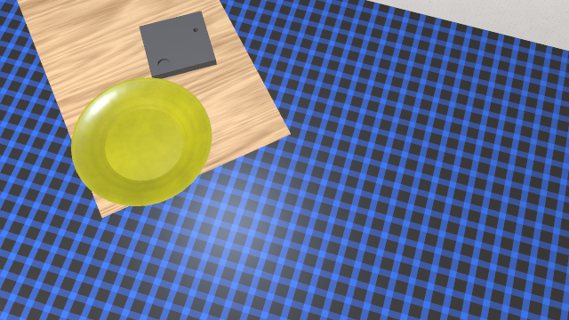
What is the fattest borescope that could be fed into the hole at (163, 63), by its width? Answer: 1.7 cm.
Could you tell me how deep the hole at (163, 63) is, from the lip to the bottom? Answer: 0.5 cm.
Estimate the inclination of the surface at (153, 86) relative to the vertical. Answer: 67 degrees.
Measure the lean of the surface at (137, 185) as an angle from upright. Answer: 67 degrees.
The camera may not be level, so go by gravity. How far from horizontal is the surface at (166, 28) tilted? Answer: 0 degrees.
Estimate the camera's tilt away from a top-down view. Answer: 22 degrees.
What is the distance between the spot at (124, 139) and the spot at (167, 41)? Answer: 15.3 cm.
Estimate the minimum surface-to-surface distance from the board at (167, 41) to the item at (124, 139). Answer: 0.8 cm.
